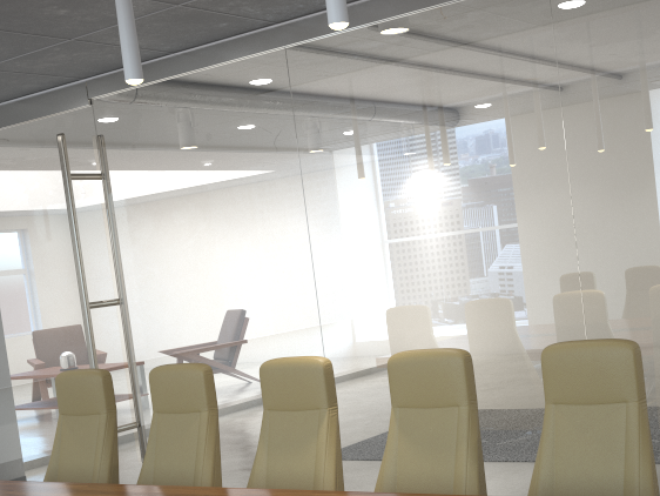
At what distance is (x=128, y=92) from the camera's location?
8301mm

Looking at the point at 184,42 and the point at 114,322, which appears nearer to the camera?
the point at 184,42

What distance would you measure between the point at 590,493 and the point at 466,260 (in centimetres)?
262

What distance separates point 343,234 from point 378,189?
1.39ft

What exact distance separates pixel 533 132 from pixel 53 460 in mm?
3429

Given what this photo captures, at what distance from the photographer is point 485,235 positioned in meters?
6.45

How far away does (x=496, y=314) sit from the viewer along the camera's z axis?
6.44m

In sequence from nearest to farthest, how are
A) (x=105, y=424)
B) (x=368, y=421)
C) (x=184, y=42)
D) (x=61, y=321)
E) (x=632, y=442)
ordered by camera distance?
1. (x=632, y=442)
2. (x=105, y=424)
3. (x=368, y=421)
4. (x=184, y=42)
5. (x=61, y=321)

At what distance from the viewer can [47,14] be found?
6501 mm

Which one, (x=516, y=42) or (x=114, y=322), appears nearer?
(x=516, y=42)

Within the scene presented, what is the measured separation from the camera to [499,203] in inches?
251

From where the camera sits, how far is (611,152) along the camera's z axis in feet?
19.4

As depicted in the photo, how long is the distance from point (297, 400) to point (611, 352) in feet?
5.52

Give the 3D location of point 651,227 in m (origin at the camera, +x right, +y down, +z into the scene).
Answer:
(1.82, -0.12, 5.79)

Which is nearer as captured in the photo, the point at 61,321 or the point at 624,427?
the point at 624,427

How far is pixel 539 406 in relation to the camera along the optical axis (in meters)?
6.29

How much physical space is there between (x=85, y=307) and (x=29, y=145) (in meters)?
1.54

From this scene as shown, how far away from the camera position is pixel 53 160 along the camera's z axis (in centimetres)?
890

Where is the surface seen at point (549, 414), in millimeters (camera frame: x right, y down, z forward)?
(921, 698, 4292)

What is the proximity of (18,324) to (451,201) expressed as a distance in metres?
4.54

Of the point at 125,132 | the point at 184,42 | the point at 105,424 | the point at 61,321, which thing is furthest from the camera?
the point at 61,321

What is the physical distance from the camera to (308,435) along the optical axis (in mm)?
5073

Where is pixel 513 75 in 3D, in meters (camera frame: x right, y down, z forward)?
(1.11, -1.03, 6.27)
